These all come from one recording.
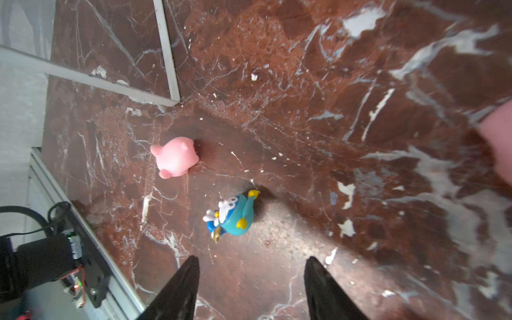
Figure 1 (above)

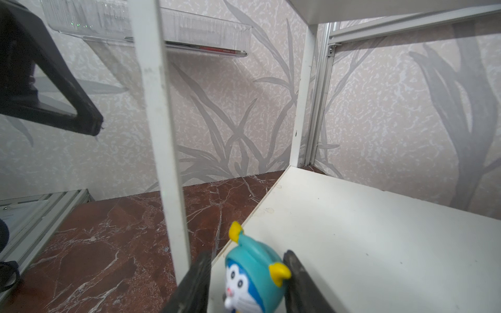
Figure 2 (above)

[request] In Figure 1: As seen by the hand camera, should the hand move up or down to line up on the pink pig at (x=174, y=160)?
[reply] up
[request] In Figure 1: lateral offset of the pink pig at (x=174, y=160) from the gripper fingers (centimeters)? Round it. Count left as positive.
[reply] 7
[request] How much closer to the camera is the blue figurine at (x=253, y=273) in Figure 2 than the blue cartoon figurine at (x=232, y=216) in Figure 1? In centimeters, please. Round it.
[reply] 6
